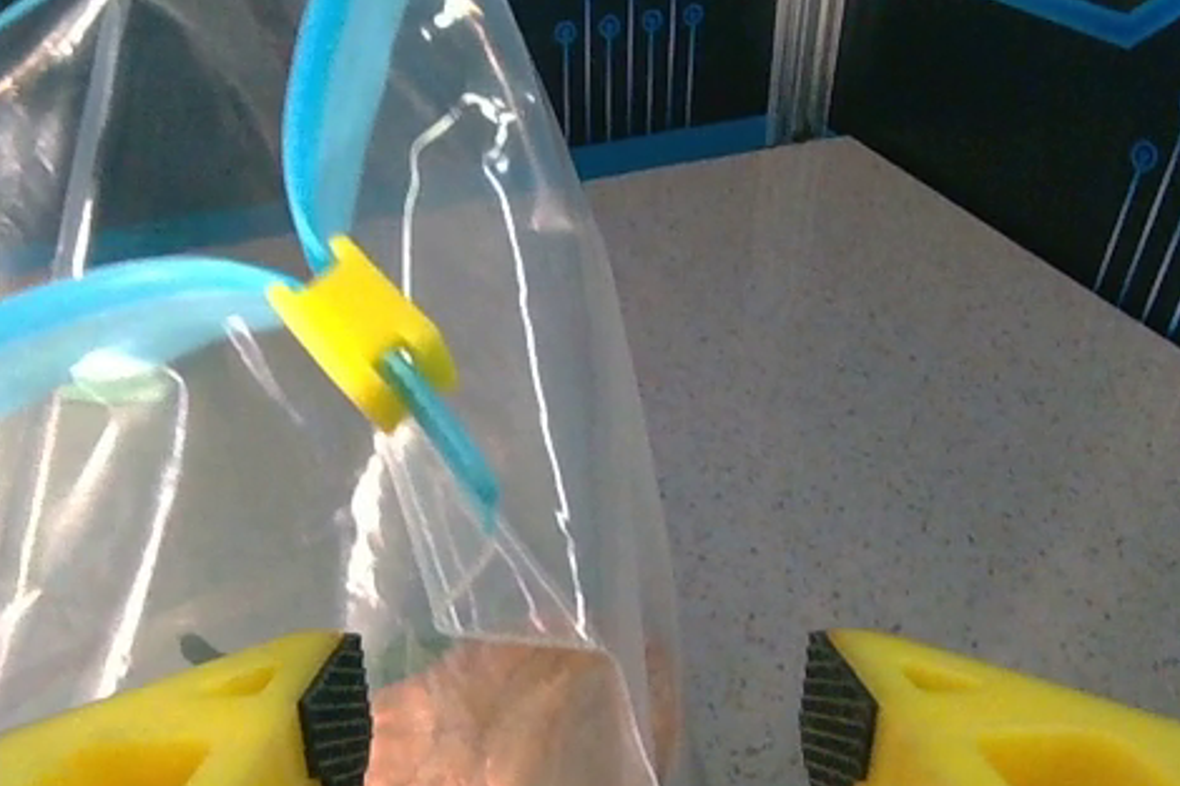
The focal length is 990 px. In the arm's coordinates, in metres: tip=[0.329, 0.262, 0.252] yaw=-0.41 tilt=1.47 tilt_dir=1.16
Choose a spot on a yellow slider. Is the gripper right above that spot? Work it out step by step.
Yellow slider: pixel (365, 352)
Where the gripper would land: below the picture
Offset right in the picture ≈ -0.019 m
Offset up in the picture ≈ 0.005 m
Picture right, in the arm's axes = (cos(yaw), sin(yaw)) = (cos(-0.41), sin(-0.41)) = (0.917, -0.399)
Picture up, in the arm's axes = (-sin(yaw), cos(yaw)) = (0.399, 0.917)
Move = offset right × picture right + offset up × picture up = -0.019 × (0.917, -0.399) + 0.005 × (0.399, 0.917) = (-0.015, 0.012) m
Goal = tip + move = (0.329, 0.262) + (-0.015, 0.012) = (0.314, 0.274) m
Distance to move = √((-0.015)² + 0.012²) = 0.019 m
Lined up (within 0.02 m)? 0.019 < 0.02, so yes
